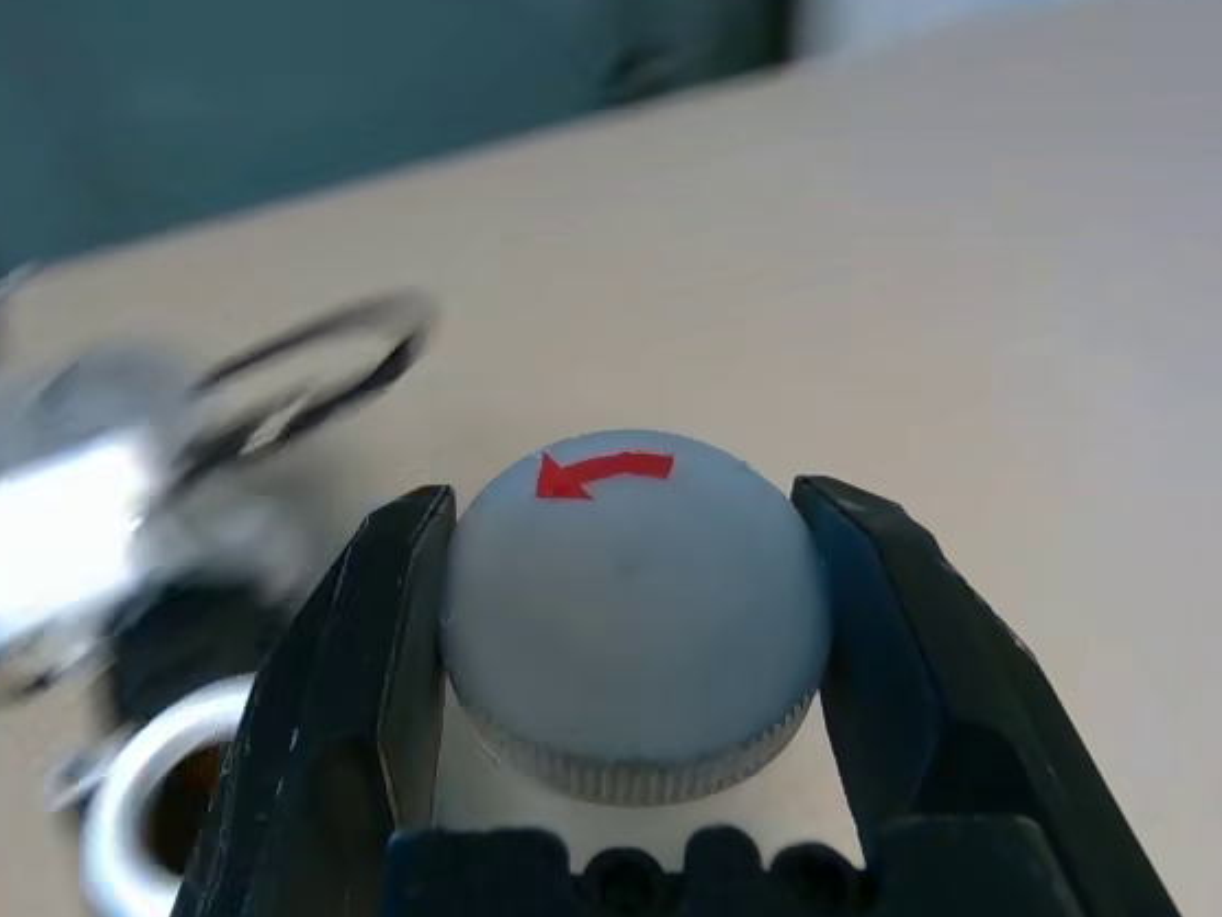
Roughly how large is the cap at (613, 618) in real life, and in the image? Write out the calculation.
Physical size ≈ 4.7 cm
Edge pixels: (442, 618), (828, 618)
Size in the image = 828 - 442 = 386 px
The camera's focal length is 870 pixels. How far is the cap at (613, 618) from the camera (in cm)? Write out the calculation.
Depth = focal length × physical size / size in the image = 870 × 4.7 / 386 = 10.6 cm
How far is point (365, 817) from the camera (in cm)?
8.1
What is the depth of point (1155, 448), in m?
0.401
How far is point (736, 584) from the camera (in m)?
0.105
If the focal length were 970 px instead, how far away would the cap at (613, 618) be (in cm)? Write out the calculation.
Depth = focal length × physical size / size in the image = 970 × 4.7 / 386 = 11.8 cm
